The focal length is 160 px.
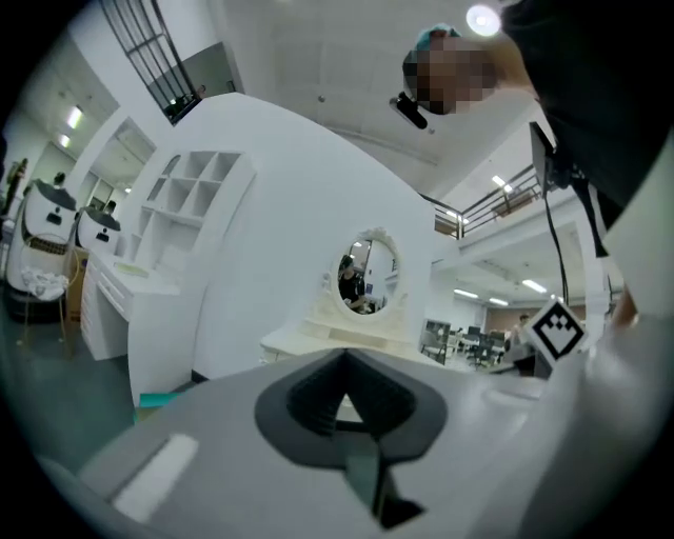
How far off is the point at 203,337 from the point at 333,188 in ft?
4.99

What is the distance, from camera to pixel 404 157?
414.1 cm

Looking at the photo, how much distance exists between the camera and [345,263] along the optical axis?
1.11 m

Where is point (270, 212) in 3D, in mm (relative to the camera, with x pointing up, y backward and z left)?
(434, -1114, 532)

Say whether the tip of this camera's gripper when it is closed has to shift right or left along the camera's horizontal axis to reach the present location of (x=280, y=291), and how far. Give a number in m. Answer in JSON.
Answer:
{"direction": "left", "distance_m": 0.407}

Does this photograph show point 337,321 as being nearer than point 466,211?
Yes

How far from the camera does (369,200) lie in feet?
3.98

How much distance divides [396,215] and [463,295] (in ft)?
15.68

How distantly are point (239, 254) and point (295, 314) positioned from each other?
0.59 metres

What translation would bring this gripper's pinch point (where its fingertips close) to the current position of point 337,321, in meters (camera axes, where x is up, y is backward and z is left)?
(-0.290, -0.891, 0.024)

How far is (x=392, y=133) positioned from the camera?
365.6cm

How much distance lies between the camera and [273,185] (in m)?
1.16

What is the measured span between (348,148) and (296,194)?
2.343 feet

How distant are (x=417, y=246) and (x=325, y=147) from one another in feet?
4.02

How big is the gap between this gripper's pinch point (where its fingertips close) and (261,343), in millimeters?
628

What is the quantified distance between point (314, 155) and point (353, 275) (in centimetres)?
113.3

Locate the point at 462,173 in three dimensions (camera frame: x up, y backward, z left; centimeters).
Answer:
(263.8, -331.8, -337.1)

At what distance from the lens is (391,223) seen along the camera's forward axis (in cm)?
119.5

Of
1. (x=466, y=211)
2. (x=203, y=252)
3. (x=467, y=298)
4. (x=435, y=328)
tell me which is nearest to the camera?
(x=203, y=252)

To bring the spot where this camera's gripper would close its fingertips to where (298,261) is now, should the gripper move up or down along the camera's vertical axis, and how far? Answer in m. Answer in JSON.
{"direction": "up", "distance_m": 0.104}

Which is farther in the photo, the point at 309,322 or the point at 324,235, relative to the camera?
the point at 324,235

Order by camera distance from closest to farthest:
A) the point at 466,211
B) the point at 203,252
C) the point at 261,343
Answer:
the point at 261,343 → the point at 203,252 → the point at 466,211

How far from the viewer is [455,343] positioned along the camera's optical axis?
3989 millimetres

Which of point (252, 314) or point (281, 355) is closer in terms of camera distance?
point (281, 355)

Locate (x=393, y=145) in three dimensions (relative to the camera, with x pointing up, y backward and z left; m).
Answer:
(3.713, -3.938, -1.601)

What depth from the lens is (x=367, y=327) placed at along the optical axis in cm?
101.1

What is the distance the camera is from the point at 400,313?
1.05 metres
